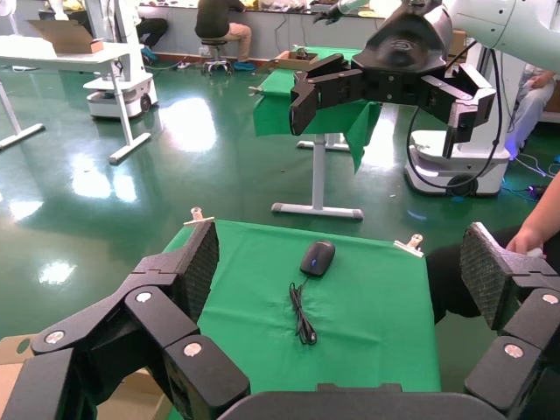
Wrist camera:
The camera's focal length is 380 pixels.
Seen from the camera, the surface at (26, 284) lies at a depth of 1.62 meters.
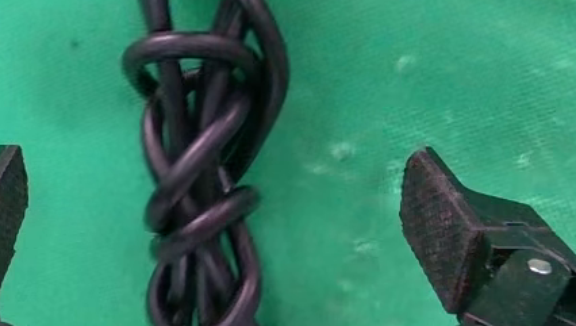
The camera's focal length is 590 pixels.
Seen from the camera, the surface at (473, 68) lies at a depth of 0.18 meters.
